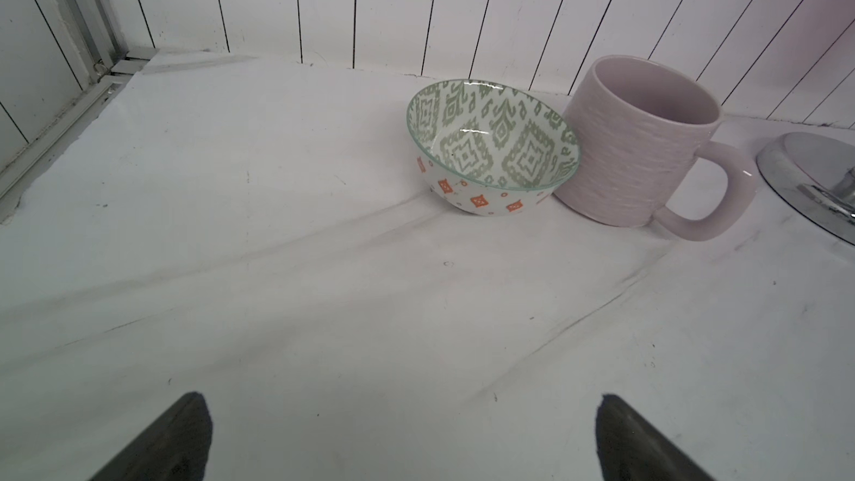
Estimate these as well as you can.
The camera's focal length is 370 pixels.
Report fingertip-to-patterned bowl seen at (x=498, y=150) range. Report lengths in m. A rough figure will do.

Roughly 0.21 m.

